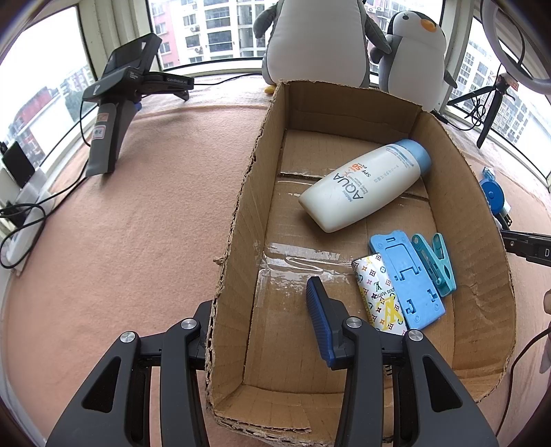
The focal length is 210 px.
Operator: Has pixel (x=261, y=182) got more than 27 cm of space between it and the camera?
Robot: No
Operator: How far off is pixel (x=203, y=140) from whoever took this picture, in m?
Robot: Approximately 0.220 m.
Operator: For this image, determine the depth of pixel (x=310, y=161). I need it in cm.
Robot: 18.8 cm.
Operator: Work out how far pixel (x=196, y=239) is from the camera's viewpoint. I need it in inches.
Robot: The camera is 6.0 in from pixel (x=196, y=239).
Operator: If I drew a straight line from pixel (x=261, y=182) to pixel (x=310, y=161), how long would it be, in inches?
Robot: Around 3.2 in.
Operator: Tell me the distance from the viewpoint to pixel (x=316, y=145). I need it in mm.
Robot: I'd estimate 203 mm.
